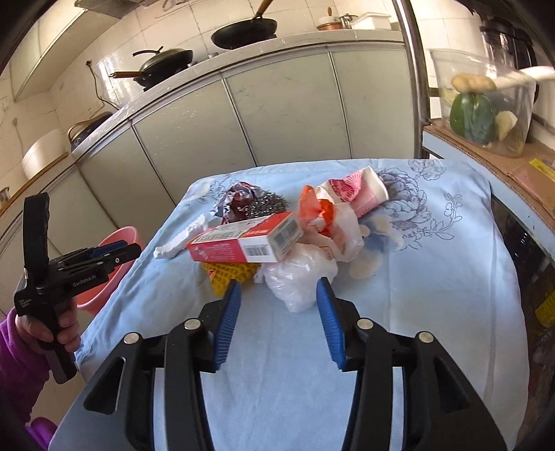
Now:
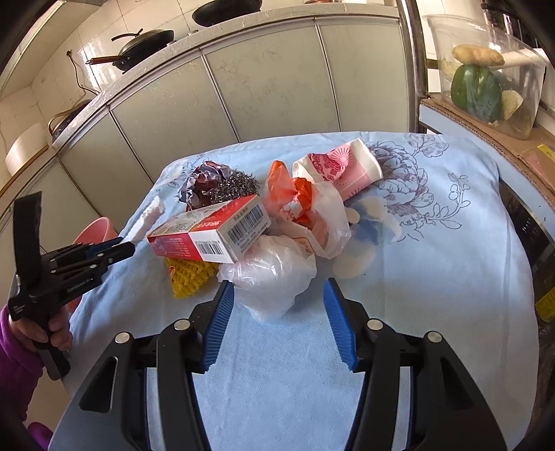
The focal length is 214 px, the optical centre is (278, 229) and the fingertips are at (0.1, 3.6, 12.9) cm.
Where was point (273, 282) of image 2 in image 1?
[307, 277]
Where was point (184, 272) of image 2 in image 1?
[224, 274]
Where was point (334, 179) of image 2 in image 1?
[349, 201]
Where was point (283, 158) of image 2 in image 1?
[305, 181]
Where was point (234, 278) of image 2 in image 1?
[276, 274]
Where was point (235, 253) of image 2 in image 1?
[278, 255]
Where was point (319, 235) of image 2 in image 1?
[338, 244]
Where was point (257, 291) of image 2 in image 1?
[294, 285]
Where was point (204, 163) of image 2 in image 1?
[238, 183]
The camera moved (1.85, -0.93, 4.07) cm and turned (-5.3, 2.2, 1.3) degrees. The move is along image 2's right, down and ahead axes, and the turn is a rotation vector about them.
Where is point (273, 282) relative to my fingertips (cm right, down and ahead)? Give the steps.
In image 1: (307, 277)
Lens distortion: small
Without the rotation = (307, 277) rotated by (5.3, -2.2, -1.3) degrees = (299, 256)
Parallax in x = 299 - 273 = 26 px
Pixels from centre = 299 - 278 = 21 px
Depth = (focal length · move right - pixels from centre · move ahead) / parallax = (214 · 1.85 - 21 · 4.07) / 26 = (395.9 - 85.47) / 26 = 310.43 / 26 = 11.9 cm
Right of the camera = (x - centre x) · depth / focal length = (273 - 278) · 11.9 / 214 = -0.3 cm
Down from the camera = (y - centre y) · depth / focal length = (282 - 229) · 11.9 / 214 = 2.9 cm
Offset = (right, down, depth) - fingertips = (-0.3, 2.9, 11.9) - (0.1, 3.6, 12.9) = (-0.4, -0.7, -1.0) cm
Between the fingers? yes
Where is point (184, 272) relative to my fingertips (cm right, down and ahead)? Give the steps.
In image 1: (224, 274)
Lens distortion: too large to triangulate
Depth by eye ≈ 16.8 cm
Right of the camera ≈ -8.1 cm
Down from the camera ≈ 3.7 cm
Offset = (right, down, depth) - fingertips = (-8.1, 3.7, 16.8) - (0.1, 3.6, 12.9) = (-8.2, 0.1, 3.9) cm
Between the fingers? no
